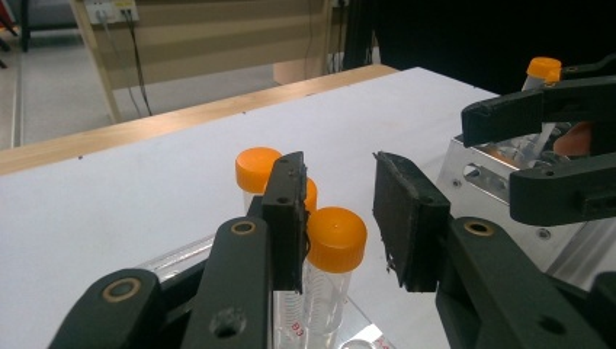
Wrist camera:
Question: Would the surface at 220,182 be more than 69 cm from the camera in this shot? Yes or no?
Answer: no

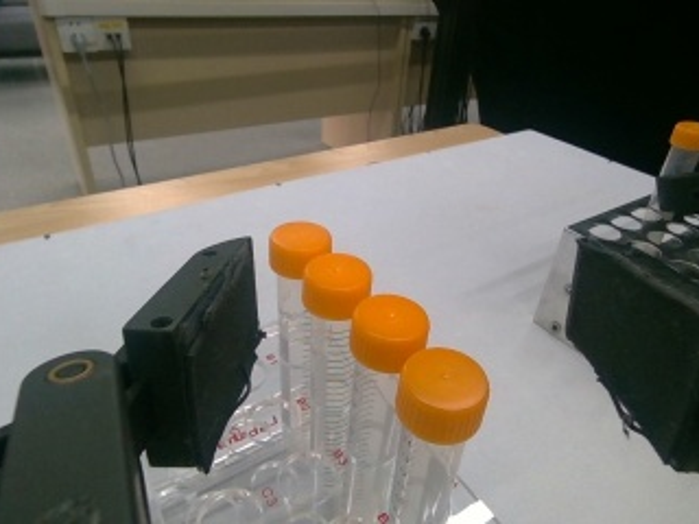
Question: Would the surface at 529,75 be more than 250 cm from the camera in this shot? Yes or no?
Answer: no

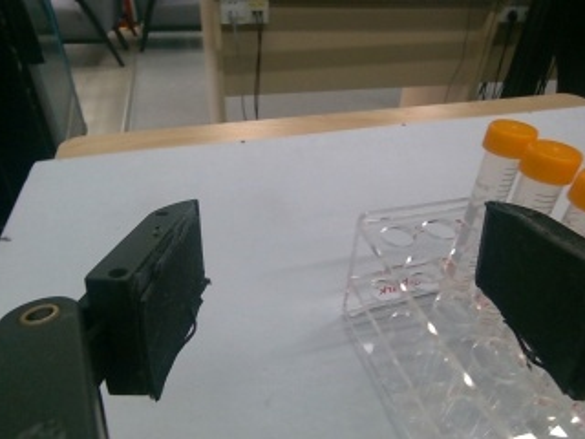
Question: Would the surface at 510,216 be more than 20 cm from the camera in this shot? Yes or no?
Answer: no

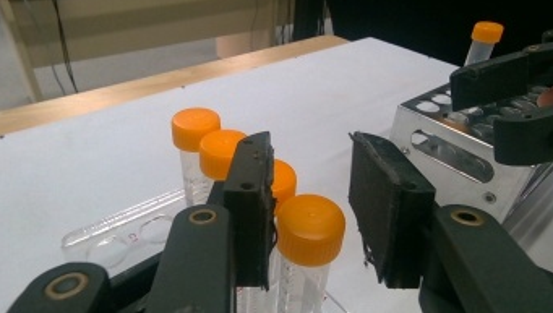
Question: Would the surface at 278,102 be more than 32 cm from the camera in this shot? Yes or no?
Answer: yes

